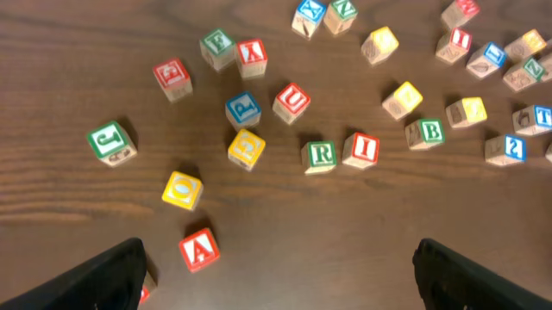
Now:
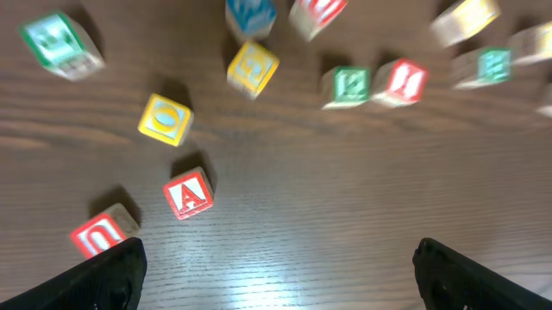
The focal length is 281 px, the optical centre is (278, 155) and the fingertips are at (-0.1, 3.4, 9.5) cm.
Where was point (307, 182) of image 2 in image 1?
[298, 236]
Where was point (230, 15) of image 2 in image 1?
[229, 113]
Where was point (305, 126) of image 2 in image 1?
[292, 189]
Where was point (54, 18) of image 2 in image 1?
[109, 125]
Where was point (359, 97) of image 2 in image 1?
[329, 163]
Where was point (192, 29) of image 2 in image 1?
[202, 125]
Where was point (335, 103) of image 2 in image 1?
[312, 169]
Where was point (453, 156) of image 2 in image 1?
[421, 206]
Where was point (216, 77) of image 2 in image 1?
[220, 157]
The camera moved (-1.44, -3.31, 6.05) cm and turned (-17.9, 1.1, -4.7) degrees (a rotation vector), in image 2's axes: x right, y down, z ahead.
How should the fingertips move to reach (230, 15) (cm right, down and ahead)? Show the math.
Same point in image 1: (229, 113)
Lens distortion: small
Without the rotation = (229, 113) rotated by (17.9, -1.1, 4.7) degrees = (226, 10)
Disparity in y = 10 - 15 = -5 px, too small to triangulate
Depth by eye ≈ 21.5 cm
Right of the camera = (x - centre x) * depth / focal length = (230 - 278) * 21.5 / 281 = -3.7 cm
Down from the camera = (y - centre y) * depth / focal length = (15 - 155) * 21.5 / 281 = -10.7 cm
From the fingertips = (right, down, depth) - fingertips = (-3.7, -10.7, 21.5) - (-0.1, 3.4, 9.5) = (-3.6, -14.1, 12.0) cm
Between the fingers? no
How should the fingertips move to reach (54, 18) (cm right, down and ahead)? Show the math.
Same point in image 1: (109, 125)
Lens distortion: small
Without the rotation = (109, 125) rotated by (17.9, -1.1, 4.7) degrees = (92, 13)
Disparity in x = 92 - 54 = 38 px
Pixels from centre = 92 - 278 = -186 px
Depth = (focal length * move right - pixels from centre * move ahead) / disparity = (281 * (-1.44) - (-186) * 6.05) / 38 = (-404.64 - (-1125.3)) / 38 = 720.66 / 38 = 19.0 cm
Right of the camera ≈ -15.3 cm
Down from the camera ≈ -9.5 cm
From the fingertips = (right, down, depth) - fingertips = (-15.3, -9.5, 19.0) - (-0.1, 3.4, 9.5) = (-15.2, -12.9, 9.5) cm
Between the fingers? no
